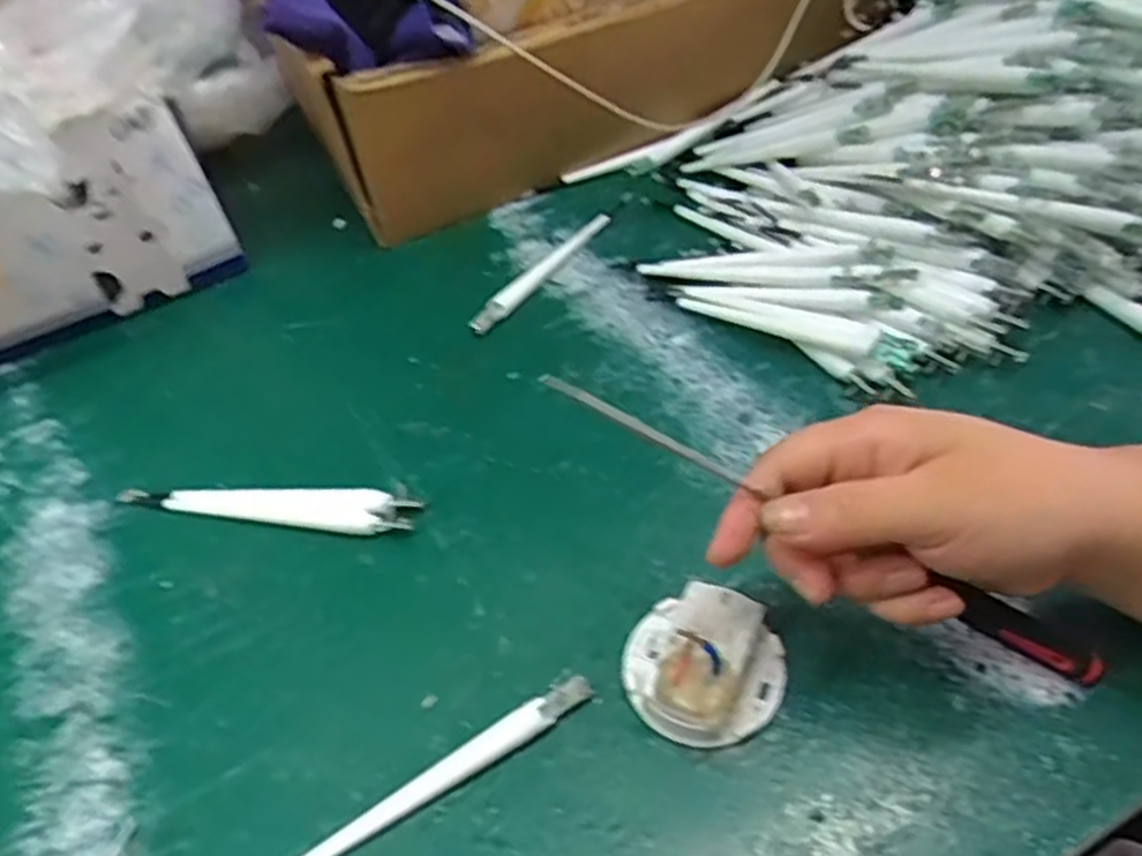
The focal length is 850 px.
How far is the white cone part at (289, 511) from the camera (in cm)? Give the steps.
Opposite edges: (124, 503), (425, 503)
Physical span ≈ 14.9 cm
Span in pixels = 425 - 124 = 301 px
Distance = focal length * physical span / span in pixels = 850 * 14.9 / 301 = 42.1 cm
